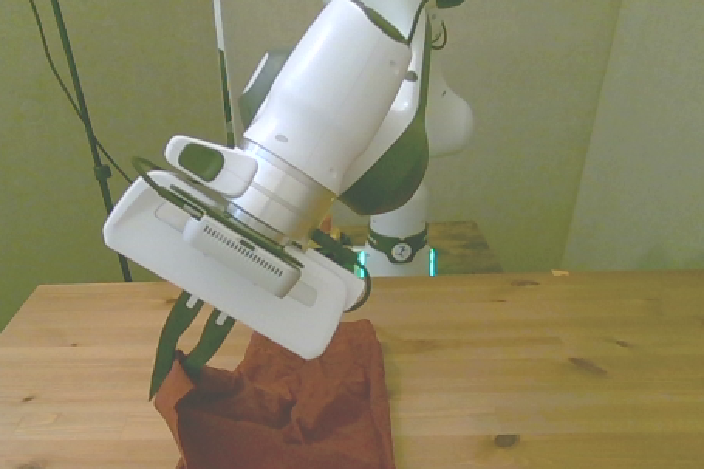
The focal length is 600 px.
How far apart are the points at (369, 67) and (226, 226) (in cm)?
15.4
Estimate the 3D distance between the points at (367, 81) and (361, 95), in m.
0.01
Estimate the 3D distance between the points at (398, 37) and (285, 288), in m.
0.20
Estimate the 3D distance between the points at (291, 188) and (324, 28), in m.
0.11
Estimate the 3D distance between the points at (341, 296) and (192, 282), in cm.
11.9
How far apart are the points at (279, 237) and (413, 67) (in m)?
0.26
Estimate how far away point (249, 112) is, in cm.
49.6
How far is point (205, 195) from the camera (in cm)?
45.3
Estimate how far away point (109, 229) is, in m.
0.46
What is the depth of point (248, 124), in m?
0.51
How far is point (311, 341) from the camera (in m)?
0.50
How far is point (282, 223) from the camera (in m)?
0.45
